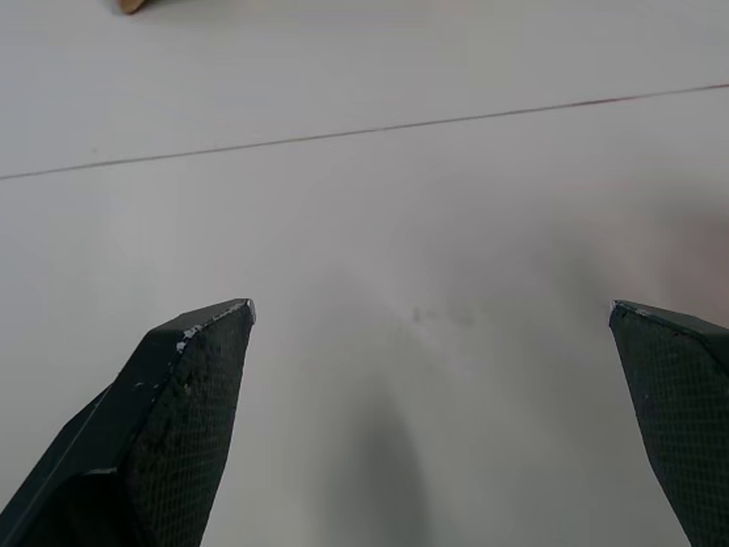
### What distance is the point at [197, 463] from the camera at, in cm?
The point at [197, 463] sits about 7.2 centimetres away.

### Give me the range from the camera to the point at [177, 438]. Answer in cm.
Depth: 6.7 centimetres.

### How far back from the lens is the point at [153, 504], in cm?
Around 6.1 centimetres.

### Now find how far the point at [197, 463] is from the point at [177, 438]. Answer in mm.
Somewhere around 8 millimetres.

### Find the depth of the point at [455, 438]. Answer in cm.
Close to 14.9 centimetres.

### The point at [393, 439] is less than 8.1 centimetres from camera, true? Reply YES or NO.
NO

